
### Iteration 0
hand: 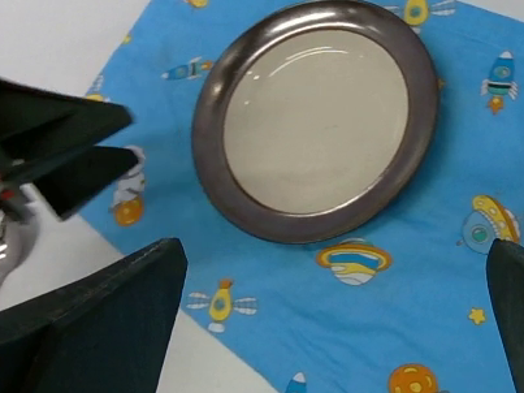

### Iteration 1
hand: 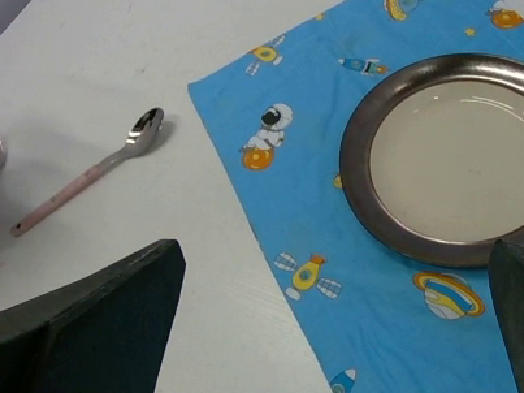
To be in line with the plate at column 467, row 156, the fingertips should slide 12.3 cm to the right.
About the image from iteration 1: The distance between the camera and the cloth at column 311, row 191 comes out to 50.0 cm.
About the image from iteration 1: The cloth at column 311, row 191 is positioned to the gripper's left.

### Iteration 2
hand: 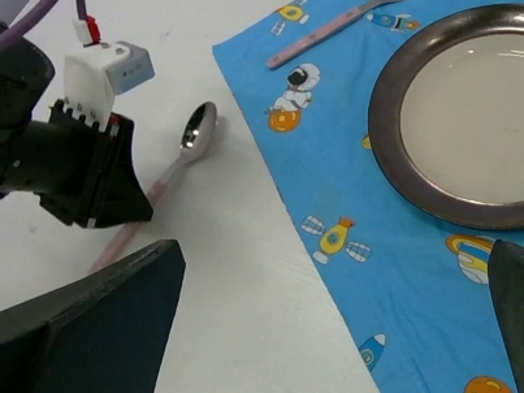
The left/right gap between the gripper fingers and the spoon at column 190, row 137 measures 14.6 cm to the left.
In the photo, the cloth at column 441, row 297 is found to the right of the gripper.
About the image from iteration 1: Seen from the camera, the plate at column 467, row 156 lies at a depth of 47.2 cm.
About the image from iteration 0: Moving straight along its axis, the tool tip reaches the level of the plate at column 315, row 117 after 25.3 cm.
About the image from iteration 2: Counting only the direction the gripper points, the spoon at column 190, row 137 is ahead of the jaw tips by 28.8 cm.
